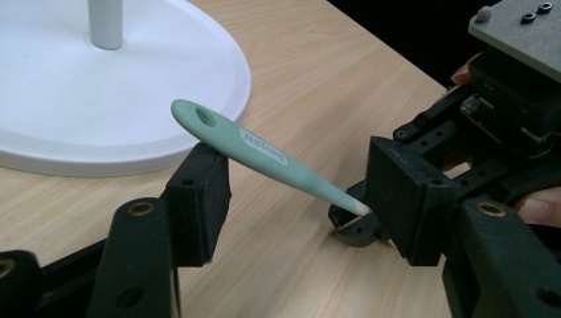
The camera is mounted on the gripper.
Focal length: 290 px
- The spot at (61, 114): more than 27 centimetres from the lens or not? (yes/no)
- No
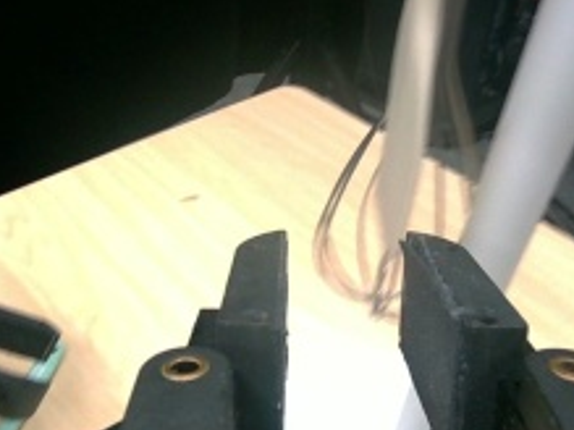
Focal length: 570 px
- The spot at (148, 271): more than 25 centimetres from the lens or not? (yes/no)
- Yes
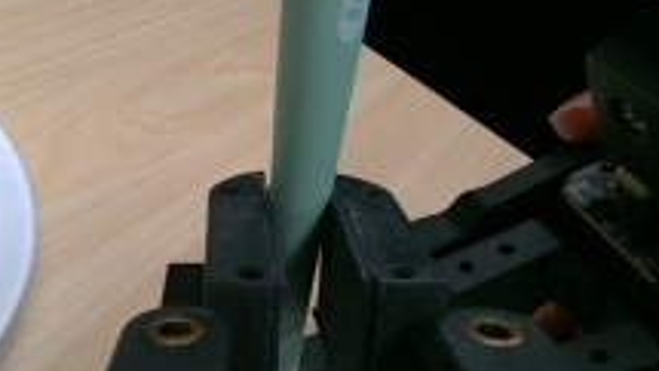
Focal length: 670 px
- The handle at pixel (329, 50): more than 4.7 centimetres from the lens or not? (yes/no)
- Yes
